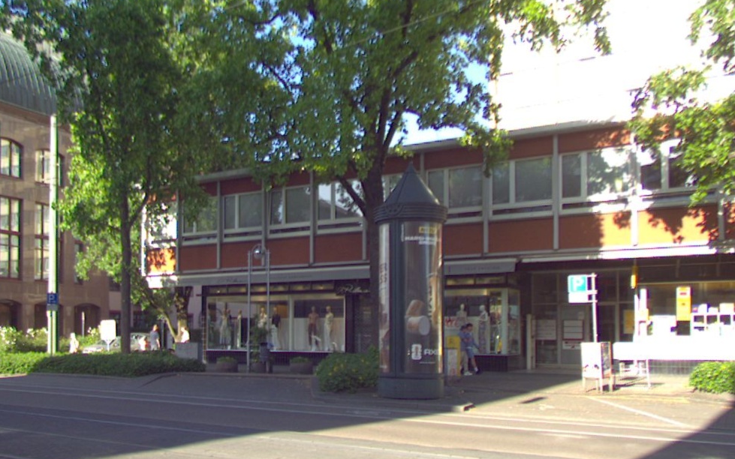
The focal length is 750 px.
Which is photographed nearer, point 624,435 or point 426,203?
point 624,435

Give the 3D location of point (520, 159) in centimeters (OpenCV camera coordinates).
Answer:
(497, -219, 2668)

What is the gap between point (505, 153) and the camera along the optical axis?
24.4 m

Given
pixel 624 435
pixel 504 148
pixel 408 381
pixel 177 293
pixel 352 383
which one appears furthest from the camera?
pixel 177 293

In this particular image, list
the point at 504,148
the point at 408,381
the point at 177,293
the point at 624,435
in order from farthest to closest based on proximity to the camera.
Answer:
1. the point at 177,293
2. the point at 504,148
3. the point at 408,381
4. the point at 624,435

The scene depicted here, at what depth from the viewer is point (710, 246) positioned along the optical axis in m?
24.1

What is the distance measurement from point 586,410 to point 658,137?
8925 millimetres

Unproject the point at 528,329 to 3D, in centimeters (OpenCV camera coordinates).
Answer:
(611, 382, 3029)

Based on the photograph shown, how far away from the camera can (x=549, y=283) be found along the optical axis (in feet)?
114

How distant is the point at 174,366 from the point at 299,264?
6680mm

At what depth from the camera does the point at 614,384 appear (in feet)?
66.5

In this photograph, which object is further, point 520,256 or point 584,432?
point 520,256

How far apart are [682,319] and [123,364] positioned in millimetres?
18305

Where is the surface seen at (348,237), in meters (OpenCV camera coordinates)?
(-0.77, 0.31, 28.87)

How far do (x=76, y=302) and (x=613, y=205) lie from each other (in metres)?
39.4

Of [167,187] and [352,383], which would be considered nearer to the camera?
[352,383]

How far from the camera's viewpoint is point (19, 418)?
443 inches

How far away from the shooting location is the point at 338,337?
105 feet

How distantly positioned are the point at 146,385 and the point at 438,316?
31.3ft

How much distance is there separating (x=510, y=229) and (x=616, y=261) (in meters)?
3.70

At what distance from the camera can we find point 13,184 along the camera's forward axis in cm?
4762

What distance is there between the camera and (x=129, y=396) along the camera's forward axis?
18.0 meters

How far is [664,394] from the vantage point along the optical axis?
18992 millimetres
